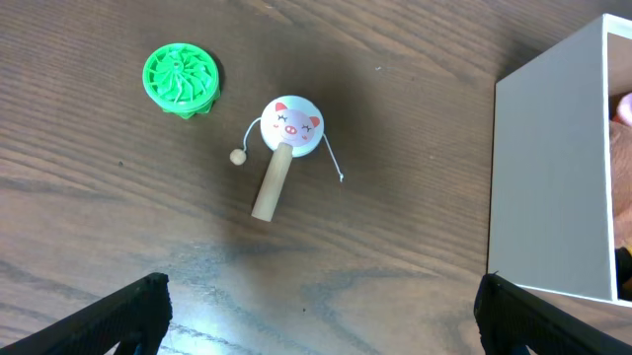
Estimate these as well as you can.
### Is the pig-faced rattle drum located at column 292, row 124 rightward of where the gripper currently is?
No

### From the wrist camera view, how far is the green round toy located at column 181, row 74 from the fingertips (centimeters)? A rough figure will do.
Approximately 19 cm

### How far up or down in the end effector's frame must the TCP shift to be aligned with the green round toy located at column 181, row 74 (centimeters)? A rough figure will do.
4 cm up

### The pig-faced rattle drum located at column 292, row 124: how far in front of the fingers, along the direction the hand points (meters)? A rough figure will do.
Approximately 0.17 m

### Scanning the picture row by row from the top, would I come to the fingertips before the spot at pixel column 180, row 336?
Yes

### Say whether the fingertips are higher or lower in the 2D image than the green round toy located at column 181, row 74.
Lower

